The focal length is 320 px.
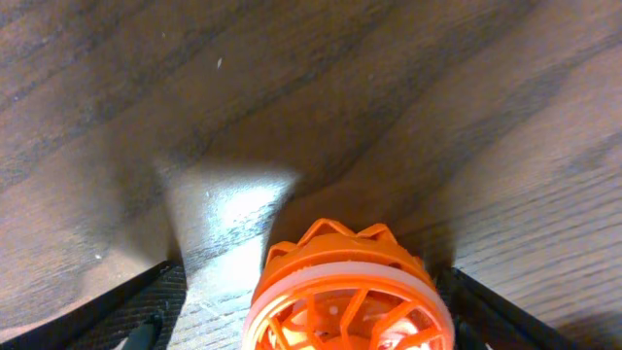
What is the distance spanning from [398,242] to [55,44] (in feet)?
0.319

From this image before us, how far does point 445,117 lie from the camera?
75mm

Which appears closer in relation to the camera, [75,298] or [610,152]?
[610,152]

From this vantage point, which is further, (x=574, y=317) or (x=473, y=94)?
(x=574, y=317)

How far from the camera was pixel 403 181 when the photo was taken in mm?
82

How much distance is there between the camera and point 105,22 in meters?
0.067

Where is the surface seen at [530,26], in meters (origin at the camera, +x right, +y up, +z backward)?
(0.047, 0.031, -0.066)

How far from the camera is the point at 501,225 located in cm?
8.7

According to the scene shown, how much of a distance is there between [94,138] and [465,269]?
0.108 meters

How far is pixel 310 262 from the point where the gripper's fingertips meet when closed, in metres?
0.027

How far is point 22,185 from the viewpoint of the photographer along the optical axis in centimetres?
8.4

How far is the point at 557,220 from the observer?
86 mm

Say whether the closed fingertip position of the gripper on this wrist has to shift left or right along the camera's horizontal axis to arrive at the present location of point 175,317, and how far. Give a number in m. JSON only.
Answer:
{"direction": "left", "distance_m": 0.037}

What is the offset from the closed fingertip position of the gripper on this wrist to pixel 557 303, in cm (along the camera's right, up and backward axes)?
(7.9, -0.6, -0.3)

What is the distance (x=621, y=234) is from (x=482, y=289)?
0.049 m

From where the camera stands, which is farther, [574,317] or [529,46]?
[574,317]

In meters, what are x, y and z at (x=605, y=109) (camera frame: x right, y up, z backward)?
(0.070, 0.015, -0.073)

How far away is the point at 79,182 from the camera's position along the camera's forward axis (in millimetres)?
84

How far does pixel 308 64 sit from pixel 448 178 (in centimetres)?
4.6

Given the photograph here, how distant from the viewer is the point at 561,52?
68mm

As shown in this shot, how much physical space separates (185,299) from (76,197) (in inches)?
1.65

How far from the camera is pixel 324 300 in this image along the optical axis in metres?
0.069

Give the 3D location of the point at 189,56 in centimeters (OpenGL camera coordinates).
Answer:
(-2.7, 2.6, -7.0)

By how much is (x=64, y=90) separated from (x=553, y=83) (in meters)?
0.113
